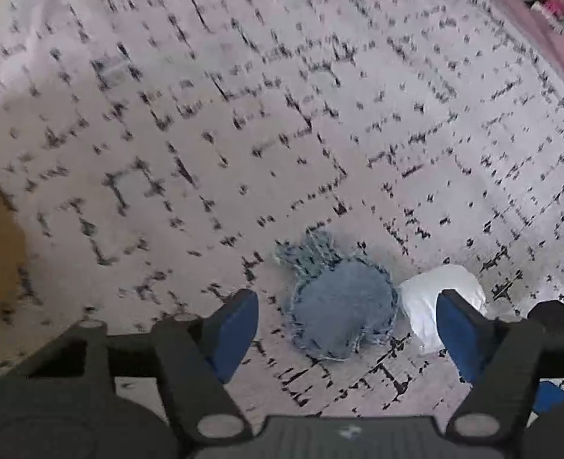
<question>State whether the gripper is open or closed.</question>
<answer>The gripper is open.</answer>
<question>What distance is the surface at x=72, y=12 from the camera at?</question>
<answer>24.8cm</answer>
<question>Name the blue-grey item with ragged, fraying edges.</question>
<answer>A scrap of cloth</answer>
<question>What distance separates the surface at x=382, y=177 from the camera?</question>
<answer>26.7cm</answer>
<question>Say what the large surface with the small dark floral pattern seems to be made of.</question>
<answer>Fabric</answer>
